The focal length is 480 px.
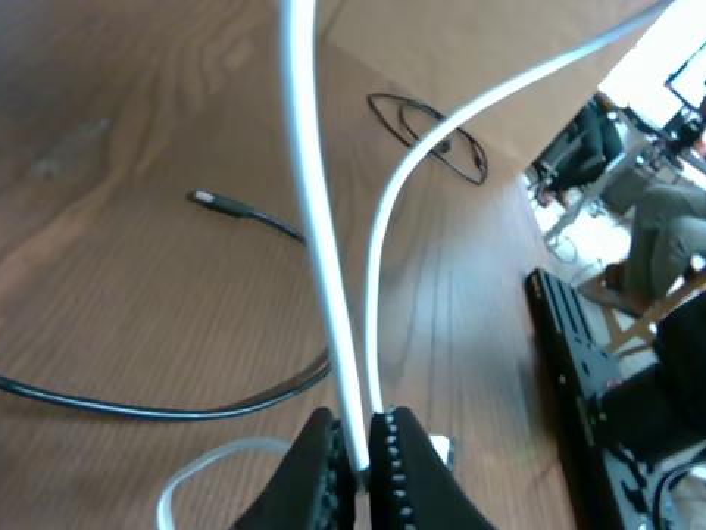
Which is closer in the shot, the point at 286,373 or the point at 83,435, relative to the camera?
the point at 83,435

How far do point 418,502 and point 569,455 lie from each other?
0.38 meters

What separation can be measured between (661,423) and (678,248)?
5.795 ft

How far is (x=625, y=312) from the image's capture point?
209.4 centimetres

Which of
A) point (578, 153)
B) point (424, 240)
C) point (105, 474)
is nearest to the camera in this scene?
point (105, 474)

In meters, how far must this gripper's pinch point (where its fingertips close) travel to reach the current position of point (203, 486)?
0.16

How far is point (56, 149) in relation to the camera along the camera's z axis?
31.6cm

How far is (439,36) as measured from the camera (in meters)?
0.72

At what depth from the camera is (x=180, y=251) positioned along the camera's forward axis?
31.3 cm

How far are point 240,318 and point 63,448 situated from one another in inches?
4.64

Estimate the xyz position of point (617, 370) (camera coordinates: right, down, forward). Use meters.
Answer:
(0.257, 0.103, 0.457)

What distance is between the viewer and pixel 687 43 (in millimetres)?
2341

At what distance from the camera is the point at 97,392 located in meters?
0.23

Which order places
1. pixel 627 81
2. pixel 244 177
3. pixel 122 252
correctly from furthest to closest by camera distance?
pixel 627 81 → pixel 244 177 → pixel 122 252

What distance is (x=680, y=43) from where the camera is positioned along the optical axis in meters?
2.37

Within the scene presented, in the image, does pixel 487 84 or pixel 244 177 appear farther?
pixel 487 84

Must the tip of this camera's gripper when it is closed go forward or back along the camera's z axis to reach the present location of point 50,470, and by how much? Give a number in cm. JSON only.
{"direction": "forward", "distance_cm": 10.4}

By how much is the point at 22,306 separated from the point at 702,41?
297.7 centimetres

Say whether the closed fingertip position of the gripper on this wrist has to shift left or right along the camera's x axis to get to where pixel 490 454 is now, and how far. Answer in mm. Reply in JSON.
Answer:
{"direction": "right", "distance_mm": 96}

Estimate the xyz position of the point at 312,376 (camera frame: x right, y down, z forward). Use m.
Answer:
(-0.025, 0.070, 0.300)

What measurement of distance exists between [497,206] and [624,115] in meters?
2.19

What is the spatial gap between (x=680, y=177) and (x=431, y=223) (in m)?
2.03

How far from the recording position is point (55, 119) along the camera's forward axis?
0.33m

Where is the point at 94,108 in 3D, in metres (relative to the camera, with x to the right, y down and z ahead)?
(-0.194, -0.118, 0.361)

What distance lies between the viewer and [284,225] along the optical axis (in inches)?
14.93

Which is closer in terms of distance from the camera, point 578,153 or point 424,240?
point 424,240

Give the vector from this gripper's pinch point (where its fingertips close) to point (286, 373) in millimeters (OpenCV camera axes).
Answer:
(-42, 32, 197)
